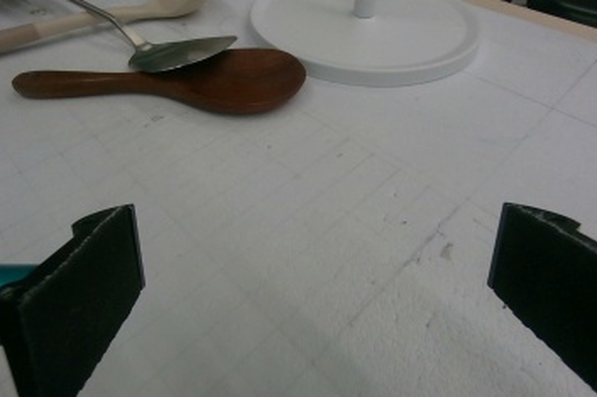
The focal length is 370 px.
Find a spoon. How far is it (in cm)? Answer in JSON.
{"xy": [247, 80], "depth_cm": 26.7}
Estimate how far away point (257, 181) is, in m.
0.21
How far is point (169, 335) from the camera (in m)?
0.16
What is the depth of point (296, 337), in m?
0.16
